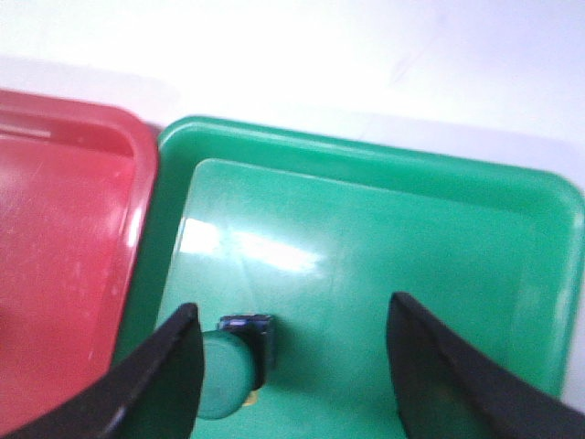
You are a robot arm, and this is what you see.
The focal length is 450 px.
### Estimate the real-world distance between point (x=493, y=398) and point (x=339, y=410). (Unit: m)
Around 0.215 m.

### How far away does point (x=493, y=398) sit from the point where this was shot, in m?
Around 0.069 m.

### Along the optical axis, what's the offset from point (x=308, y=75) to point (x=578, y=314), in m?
Around -0.056 m.

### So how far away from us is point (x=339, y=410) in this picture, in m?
Around 0.265 m.

